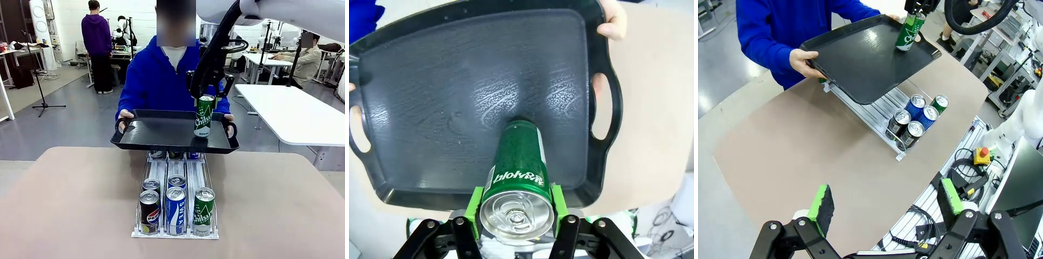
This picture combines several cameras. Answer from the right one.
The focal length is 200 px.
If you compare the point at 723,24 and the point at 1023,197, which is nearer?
the point at 1023,197

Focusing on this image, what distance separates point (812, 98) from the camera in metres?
0.68

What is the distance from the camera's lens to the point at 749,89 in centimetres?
163.7

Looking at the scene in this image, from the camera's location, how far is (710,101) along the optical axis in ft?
4.88

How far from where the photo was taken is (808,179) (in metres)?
0.55

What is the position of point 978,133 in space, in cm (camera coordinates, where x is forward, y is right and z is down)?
(96.2, 59.8, 1.1)

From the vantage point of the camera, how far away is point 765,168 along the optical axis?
0.54 m

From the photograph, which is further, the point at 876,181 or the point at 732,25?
the point at 732,25

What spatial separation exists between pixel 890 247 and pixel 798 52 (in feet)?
2.35

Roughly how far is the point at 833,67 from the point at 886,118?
0.27m

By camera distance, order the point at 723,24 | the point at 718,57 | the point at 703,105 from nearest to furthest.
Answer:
the point at 703,105
the point at 718,57
the point at 723,24

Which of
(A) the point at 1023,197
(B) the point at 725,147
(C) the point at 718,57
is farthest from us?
(C) the point at 718,57

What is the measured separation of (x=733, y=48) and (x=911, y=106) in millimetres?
2441

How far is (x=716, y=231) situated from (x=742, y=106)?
113.4cm

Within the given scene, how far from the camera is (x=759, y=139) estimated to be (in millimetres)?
571

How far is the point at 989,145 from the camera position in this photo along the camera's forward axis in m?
0.86

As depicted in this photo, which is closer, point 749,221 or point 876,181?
point 876,181

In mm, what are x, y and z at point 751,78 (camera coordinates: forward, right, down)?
(1704, -1231, -552)

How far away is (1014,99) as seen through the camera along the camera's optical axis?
1.98 metres

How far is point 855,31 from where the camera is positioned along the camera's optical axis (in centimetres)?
61.6

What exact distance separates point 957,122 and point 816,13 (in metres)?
0.76

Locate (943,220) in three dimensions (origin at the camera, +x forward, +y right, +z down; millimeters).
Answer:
(707, 298, 364)

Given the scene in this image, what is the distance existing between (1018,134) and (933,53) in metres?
0.54
